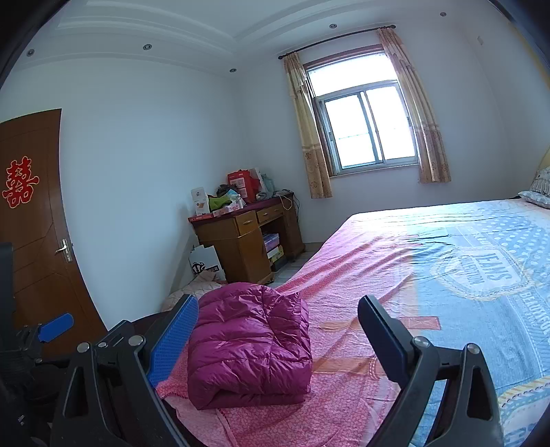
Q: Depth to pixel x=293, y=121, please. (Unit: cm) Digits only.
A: 228
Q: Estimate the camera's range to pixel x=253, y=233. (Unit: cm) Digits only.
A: 184
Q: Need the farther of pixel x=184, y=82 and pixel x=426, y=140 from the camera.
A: pixel x=184, y=82
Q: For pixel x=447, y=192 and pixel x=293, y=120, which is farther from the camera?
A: pixel x=293, y=120
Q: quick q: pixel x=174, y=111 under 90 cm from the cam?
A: no
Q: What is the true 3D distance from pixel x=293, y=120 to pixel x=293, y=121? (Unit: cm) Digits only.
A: 2
